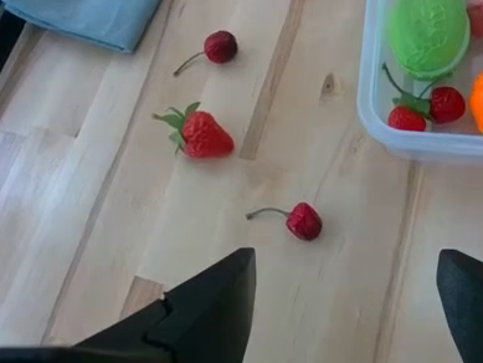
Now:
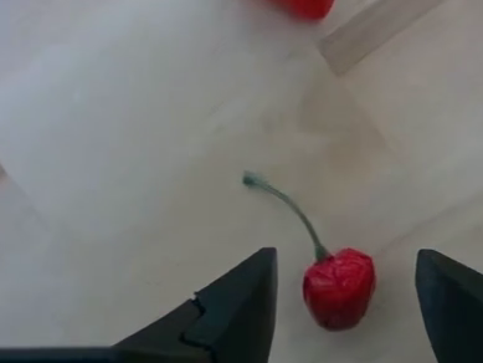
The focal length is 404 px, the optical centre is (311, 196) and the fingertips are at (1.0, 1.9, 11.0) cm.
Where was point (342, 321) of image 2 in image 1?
[312, 232]
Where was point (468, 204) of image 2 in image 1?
[331, 162]
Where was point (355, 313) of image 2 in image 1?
[316, 226]
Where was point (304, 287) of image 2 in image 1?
[289, 228]
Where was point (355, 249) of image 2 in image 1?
[300, 203]
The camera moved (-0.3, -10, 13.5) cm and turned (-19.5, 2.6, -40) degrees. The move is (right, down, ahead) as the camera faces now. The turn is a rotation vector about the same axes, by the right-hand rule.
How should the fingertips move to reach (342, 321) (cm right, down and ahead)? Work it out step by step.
Match in image 1: (312, 232)
Lens distortion: small
Without the rotation = (312, 232) rotated by (19.5, -2.6, 40) degrees = (318, 89)
Shift in y = 89 − 321 = -232 px
Pixels from centre = 89 − 196 = -107 px
Depth = (focal length × move down − pixels from centre × move ahead) / shift = (404 × (-10) − (-107) × 13.5) / (-232) = (-4040 − (-1444.5)) / (-232) = -2595.5 / (-232) = 11.2 cm
Right of the camera = (x − centre x) × depth / focal length = (342 − 311) × 11.2 / 404 = 0.9 cm
Down from the camera = (y − centre y) × depth / focal length = (321 − 196) × 11.2 / 404 = 3.5 cm
From the fingertips = (right, down, depth) − fingertips = (0.9, 3.5, 11.2) − (1.0, 1.9, 11.0) = (-0.1, 1.6, 0.2) cm
Would the fingertips close on that exact spot? maybe
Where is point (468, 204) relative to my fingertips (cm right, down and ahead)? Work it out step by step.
Match in image 1: (331, 162)
Lens distortion: small
Without the rotation = (331, 162) rotated by (19.5, -2.6, 40) degrees = (382, 43)
Shift in y = 43 − 204 = -161 px
Pixels from centre = 43 − 196 = -153 px
Depth = (focal length × move down − pixels from centre × move ahead) / shift = (404 × (-10) − (-153) × 13.5) / (-161) = (-4040 − (-2065.5)) / (-161) = -1974.5 / (-161) = 12.3 cm
Right of the camera = (x − centre x) × depth / focal length = (468 − 311) × 12.3 / 404 = 4.8 cm
Down from the camera = (y − centre y) × depth / focal length = (204 − 196) × 12.3 / 404 = 0.2 cm
From the fingertips = (right, down, depth) − fingertips = (4.8, 0.2, 12.3) − (1.0, 1.9, 11.0) = (3.8, -1.7, 1.3) cm
Would the fingertips close on that exact spot? no
